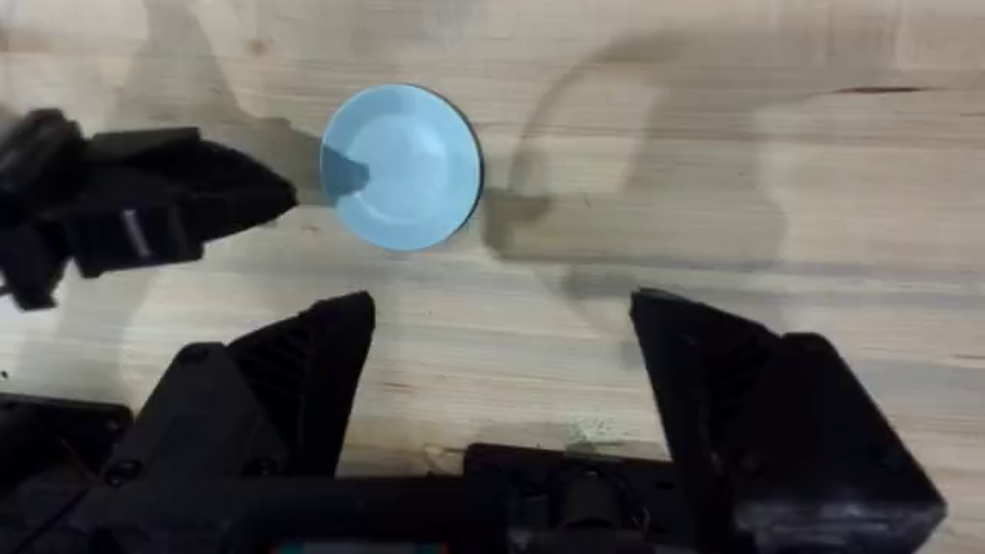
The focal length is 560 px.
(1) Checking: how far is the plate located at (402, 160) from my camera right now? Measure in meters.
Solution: 0.392 m.
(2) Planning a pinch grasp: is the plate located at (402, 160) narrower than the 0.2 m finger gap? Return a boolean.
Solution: True
